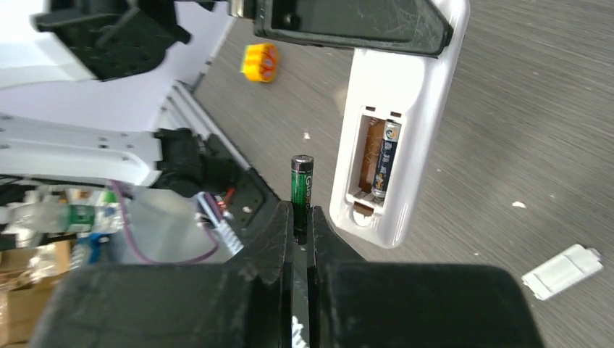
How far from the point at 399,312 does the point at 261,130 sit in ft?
1.684

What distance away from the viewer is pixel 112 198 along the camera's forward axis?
747 mm

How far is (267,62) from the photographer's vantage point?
51.2cm

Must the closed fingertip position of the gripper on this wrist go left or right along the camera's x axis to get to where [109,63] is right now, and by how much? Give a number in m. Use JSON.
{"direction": "left", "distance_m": 0.148}

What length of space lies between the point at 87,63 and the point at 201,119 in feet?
1.325

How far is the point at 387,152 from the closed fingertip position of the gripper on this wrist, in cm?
5.1

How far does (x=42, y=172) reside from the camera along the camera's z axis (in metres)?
0.348

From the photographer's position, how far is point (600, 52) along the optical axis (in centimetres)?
28.1

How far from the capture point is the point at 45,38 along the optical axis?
21.1cm

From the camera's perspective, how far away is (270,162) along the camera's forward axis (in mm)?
506

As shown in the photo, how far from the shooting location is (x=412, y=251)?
0.354 m

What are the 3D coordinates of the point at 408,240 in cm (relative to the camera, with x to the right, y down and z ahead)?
(11.4, 7.5, 35.7)

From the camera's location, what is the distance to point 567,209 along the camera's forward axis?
0.278m

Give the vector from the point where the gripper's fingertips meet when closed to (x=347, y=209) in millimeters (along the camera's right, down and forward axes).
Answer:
(25, 3, 29)

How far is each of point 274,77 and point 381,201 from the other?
41.4 cm

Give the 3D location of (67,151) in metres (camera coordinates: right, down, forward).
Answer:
(-0.274, -0.026, 0.352)

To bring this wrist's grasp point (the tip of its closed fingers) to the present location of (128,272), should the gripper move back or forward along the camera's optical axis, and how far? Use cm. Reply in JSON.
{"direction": "back", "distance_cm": 11.6}

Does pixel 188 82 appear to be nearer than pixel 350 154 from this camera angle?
No

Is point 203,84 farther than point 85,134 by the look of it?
Yes

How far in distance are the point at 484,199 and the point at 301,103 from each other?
11.29 inches

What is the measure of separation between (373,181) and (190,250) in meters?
0.517

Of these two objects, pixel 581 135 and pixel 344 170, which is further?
pixel 581 135

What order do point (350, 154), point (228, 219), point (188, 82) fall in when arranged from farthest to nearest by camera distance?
1. point (188, 82)
2. point (228, 219)
3. point (350, 154)

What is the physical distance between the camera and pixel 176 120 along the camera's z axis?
0.693 meters

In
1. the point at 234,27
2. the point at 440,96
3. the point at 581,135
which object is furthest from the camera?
the point at 234,27

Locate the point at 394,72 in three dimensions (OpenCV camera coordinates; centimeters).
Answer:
(4.0, -4.7, 14.5)
